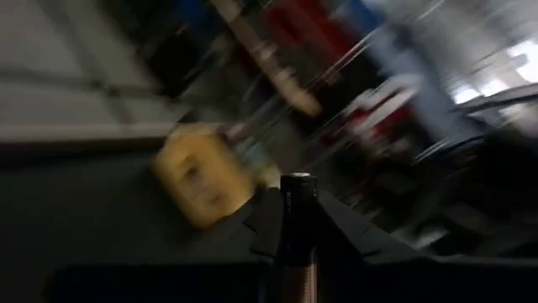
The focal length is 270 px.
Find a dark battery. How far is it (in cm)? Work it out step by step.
Location: (298, 183)
Opposite edges: (299, 173), (299, 265)
Apparent size = 265 - 173 = 92 px
Real size: about 3.2 cm
Distance from the camera = focal length * real size / apparent size = 270 * 3.2 / 92 = 9.4 cm
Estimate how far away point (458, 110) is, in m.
3.23
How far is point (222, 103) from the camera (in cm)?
301.3
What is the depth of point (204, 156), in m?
0.49
